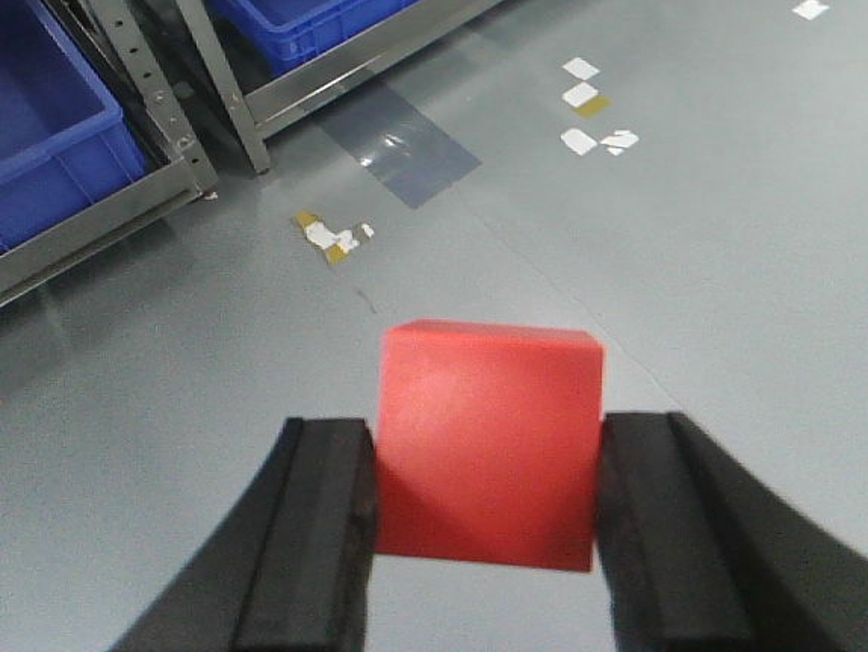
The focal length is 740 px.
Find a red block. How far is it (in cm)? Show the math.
Pixel: (489, 431)
Edge pixels: (379, 436), (597, 452)
Apparent size = √((597 − 379)² + (452 − 436)²) = 219 px
Actual size ≈ 3.3 cm
Depth = focal length × actual size ÷ apparent size = 740 × 3.3 ÷ 219 = 11.2 cm
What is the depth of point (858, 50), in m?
1.681
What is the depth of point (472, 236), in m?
1.432
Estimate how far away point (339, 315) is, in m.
1.320
